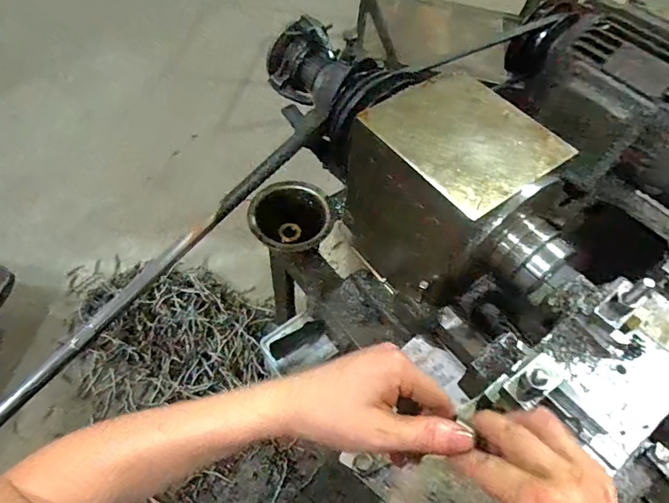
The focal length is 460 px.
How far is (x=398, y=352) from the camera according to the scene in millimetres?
299

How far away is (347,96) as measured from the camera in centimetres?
54.8

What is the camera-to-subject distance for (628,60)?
1.992 feet

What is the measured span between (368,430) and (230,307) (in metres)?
1.14

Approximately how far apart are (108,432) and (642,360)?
0.47m

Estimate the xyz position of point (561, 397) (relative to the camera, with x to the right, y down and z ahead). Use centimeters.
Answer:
(20.0, 12.8, 40.9)

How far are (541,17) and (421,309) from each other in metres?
0.51

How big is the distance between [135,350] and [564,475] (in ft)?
4.30

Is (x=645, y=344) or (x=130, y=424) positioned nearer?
(x=130, y=424)

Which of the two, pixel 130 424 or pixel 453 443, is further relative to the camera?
pixel 130 424

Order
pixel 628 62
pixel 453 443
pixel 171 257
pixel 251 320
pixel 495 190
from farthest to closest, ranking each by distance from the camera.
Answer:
pixel 251 320 > pixel 628 62 > pixel 171 257 > pixel 495 190 > pixel 453 443

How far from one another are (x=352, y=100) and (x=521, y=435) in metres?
0.40

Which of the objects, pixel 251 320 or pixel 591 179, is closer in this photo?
pixel 591 179

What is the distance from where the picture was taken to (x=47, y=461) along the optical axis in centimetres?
30.5

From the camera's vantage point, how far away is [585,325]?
1.487 ft

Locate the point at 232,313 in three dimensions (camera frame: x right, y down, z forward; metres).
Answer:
(-0.306, 0.183, 1.349)

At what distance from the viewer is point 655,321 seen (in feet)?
1.70

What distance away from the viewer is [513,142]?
0.47m

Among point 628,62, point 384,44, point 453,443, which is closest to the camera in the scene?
point 453,443

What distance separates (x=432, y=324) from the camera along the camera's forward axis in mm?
548

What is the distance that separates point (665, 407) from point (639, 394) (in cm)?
2.6

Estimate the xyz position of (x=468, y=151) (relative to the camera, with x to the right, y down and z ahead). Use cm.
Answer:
(13.4, -10.0, 45.9)

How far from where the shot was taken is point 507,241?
0.47m
